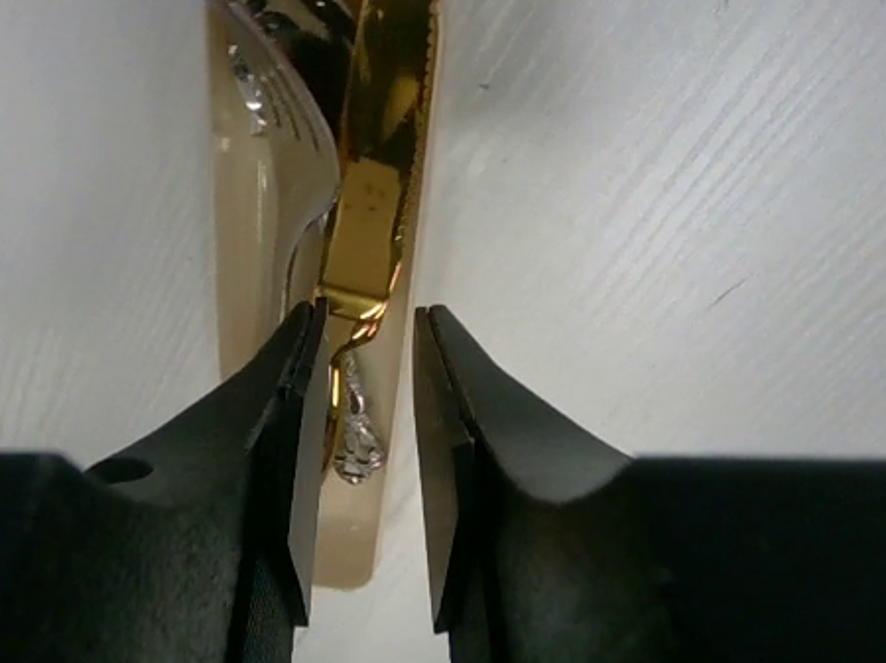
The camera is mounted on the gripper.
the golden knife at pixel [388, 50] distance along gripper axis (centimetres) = 3.8
